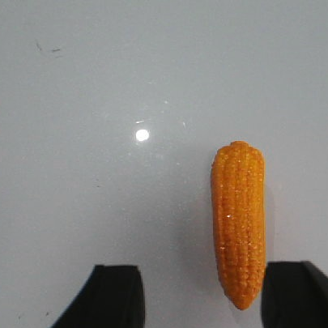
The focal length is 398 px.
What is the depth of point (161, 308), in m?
0.33
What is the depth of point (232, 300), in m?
0.31
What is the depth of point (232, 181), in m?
0.32
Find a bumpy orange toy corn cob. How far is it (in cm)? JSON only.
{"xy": [238, 228], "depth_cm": 31.0}
